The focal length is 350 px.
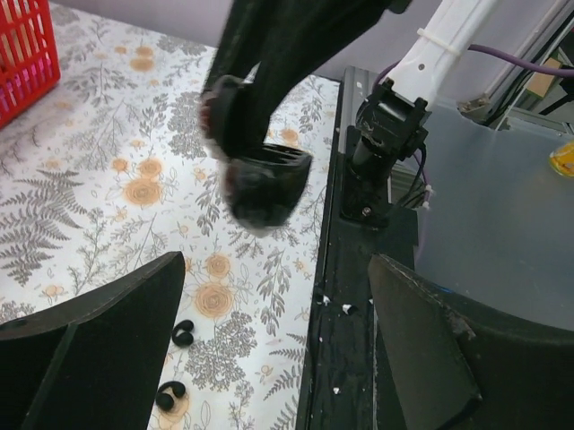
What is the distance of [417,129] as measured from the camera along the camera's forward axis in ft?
1.41

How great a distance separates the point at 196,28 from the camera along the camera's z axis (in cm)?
69.2

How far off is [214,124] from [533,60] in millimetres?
730

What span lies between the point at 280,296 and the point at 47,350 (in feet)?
1.14

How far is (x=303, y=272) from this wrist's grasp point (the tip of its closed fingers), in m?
0.28

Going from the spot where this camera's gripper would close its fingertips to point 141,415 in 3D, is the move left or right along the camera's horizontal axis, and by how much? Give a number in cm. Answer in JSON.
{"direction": "left", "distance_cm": 4.1}

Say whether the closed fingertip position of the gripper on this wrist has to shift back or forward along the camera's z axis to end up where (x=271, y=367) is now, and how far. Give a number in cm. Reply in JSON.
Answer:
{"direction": "forward", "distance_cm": 20.5}

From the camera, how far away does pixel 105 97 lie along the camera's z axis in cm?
53.6

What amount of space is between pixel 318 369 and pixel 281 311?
72 mm

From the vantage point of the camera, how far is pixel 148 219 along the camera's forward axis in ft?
1.40

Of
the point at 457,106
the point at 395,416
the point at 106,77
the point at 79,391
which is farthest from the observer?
the point at 457,106

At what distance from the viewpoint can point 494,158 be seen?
25.29 inches

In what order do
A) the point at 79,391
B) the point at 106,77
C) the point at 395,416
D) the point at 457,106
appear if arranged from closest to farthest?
the point at 79,391 → the point at 395,416 → the point at 106,77 → the point at 457,106

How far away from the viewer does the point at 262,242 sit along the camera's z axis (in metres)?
0.44

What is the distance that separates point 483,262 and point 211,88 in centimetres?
50.3

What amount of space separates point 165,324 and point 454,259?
45.8 centimetres

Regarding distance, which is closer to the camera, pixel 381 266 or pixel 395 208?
pixel 381 266

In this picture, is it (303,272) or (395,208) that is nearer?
(303,272)

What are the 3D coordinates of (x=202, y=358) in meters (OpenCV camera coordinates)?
(-0.077, 0.139, 0.347)

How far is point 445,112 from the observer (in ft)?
2.29

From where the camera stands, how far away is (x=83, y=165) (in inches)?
17.87

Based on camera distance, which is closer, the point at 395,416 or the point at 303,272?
the point at 395,416

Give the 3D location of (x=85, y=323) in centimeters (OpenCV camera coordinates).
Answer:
(-4.2, 2.3, 7.6)

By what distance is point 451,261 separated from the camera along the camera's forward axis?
48.3 centimetres

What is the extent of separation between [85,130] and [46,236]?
175 millimetres

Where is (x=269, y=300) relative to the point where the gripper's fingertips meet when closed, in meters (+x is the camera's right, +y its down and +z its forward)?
(-0.010, 0.075, 0.247)

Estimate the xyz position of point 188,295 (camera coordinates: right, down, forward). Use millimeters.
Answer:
(-99, 84, 382)
